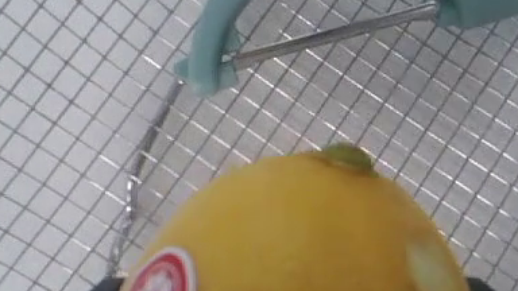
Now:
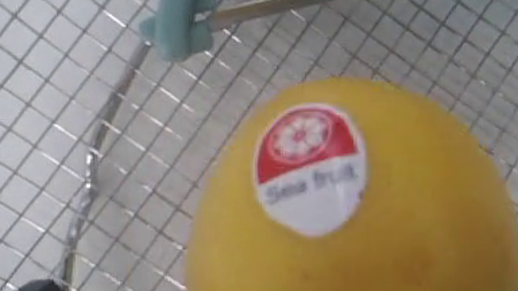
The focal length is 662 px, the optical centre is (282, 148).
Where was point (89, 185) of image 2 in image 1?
[130, 208]
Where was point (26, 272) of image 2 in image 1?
[74, 287]
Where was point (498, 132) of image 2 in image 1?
[498, 154]
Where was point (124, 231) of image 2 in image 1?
hidden
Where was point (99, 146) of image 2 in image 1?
[138, 173]
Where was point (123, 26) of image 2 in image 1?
[158, 66]
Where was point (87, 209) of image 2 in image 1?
[127, 230]
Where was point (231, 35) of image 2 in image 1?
[254, 73]
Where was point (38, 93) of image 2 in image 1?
[85, 128]
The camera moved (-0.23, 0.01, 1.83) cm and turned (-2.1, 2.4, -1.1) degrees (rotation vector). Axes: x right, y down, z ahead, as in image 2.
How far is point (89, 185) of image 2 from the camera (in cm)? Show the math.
In image 1: (130, 208)
Lens distortion: small
Without the rotation = (130, 208) rotated by (2.1, -2.4, 1.1) degrees = (100, 181)
Parallax in x = 100 - 89 = 11 px
Pixels from centre = 100 - 282 = -182 px
Depth = (focal length * move right - pixels from centre * move ahead) / parallax = (662 * (-0.23) - (-182) * 1.83) / 11 = (-152.26 - (-333.06)) / 11 = 180.8 / 11 = 16.4 cm
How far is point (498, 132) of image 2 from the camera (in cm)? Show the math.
In image 1: (498, 154)
Lens distortion: small
Without the rotation = (498, 154) rotated by (2.1, -2.4, 1.1) degrees = (468, 134)
Parallax in x = 468 - 498 = -30 px
Pixels from centre = 468 - 282 = 186 px
Depth = (focal length * move right - pixels from centre * move ahead) / parallax = (662 * (-0.23) - 186 * 1.83) / (-30) = (-152.26 - 340.38) / (-30) = -492.64 / (-30) = 16.4 cm
